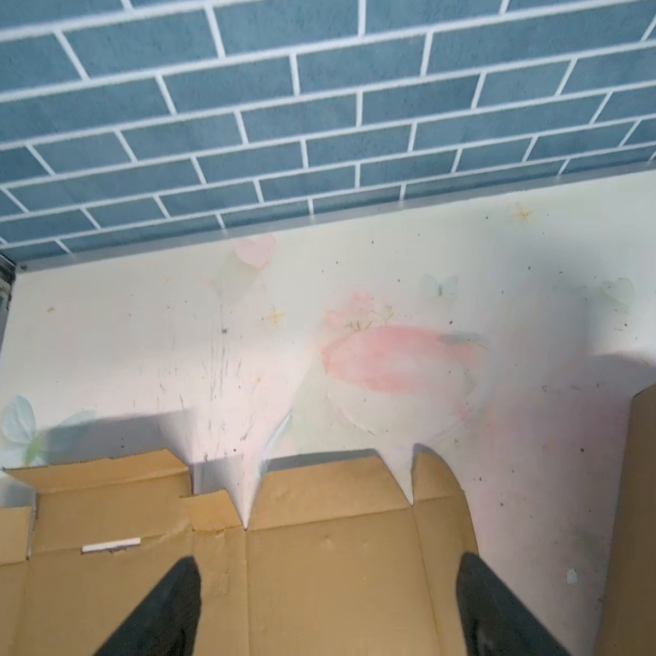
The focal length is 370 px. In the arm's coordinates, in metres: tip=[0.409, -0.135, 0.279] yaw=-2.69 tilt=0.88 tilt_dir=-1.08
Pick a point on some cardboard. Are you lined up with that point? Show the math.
Cardboard: pixel (333, 577)
Where the gripper would land if it went straight down: (331, 543)
Gap right in the picture ≈ 0.002 m
Gap up in the picture ≈ -0.026 m
Picture right, in the arm's axes = (cos(yaw), sin(yaw)) = (cos(-2.69), sin(-2.69)) = (-0.900, -0.436)
Picture up, in the arm's axes = (-sin(yaw), cos(yaw)) = (0.436, -0.900)
Move = gap right × picture right + gap up × picture up = 0.002 × (-0.900, -0.436) + (-0.026) × (0.436, -0.900) = (-0.013, 0.023) m
Goal = tip + move = (0.409, -0.135) + (-0.013, 0.023) = (0.396, -0.112) m
Length of the move = √((-0.013)² + 0.023²) = 0.026 m
Lined up (within 0.02 m)? 0.026 ≥ 0.02, so no
